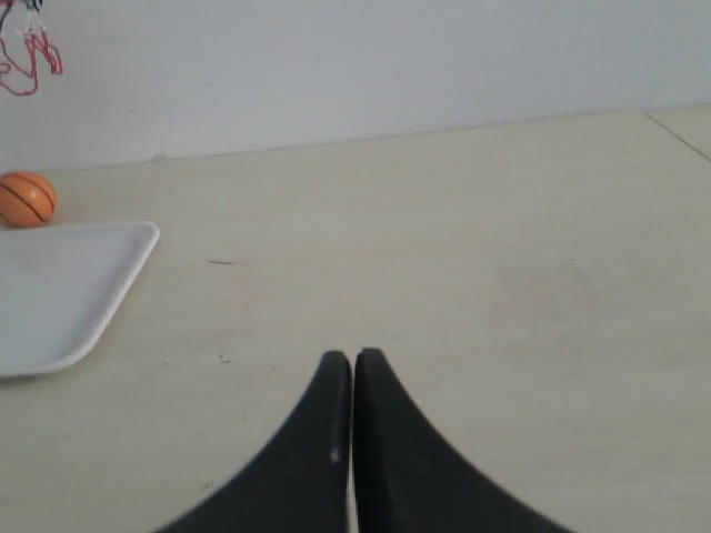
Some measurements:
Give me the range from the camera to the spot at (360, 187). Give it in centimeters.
That's 57.0 cm.
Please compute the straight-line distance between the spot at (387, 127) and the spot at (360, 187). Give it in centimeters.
Around 12.9 cm.
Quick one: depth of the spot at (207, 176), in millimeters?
I'd say 629 mm.
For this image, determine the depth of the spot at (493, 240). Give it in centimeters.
The depth is 46.4 cm.
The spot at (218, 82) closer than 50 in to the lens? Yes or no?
yes
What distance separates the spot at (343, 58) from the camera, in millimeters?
Close to 614 mm.
